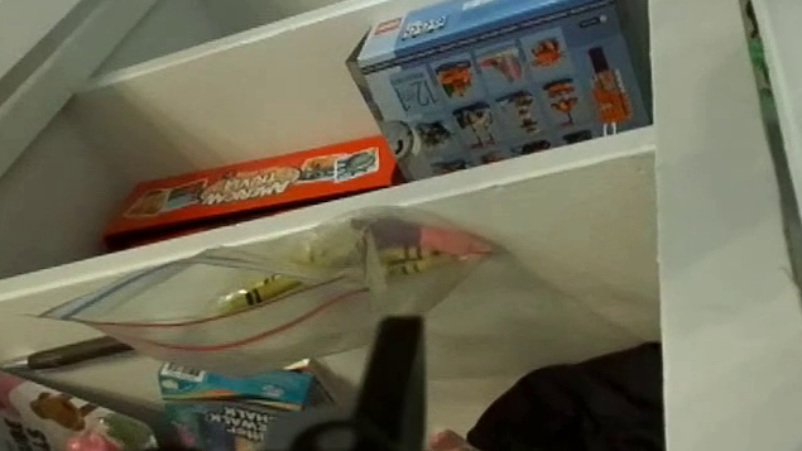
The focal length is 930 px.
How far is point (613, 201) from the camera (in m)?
0.452
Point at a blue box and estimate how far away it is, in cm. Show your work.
Location: (500, 75)
Opposite edges: (371, 107), (627, 37)
Apparent span = sqrt((627 - 371)^2 + (107 - 37)^2) = 265 px
Physical span ≈ 19.6 cm
Distance = focal length * physical span / apparent span = 930 * 19.6 / 265 = 68.8 cm
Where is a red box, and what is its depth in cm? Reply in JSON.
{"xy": [250, 186], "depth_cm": 78.5}
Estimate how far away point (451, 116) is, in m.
0.697
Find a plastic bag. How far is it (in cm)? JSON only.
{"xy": [286, 293], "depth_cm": 39.7}
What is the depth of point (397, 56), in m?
0.669
